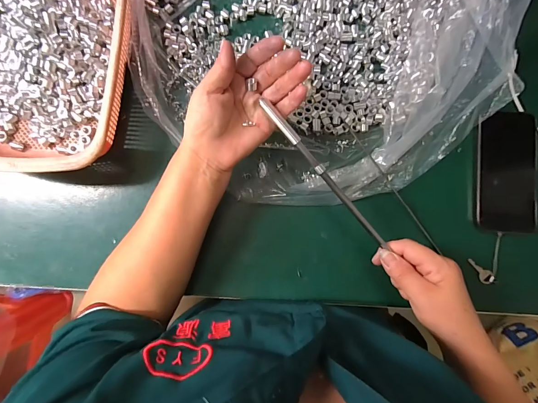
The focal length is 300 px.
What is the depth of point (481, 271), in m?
0.391
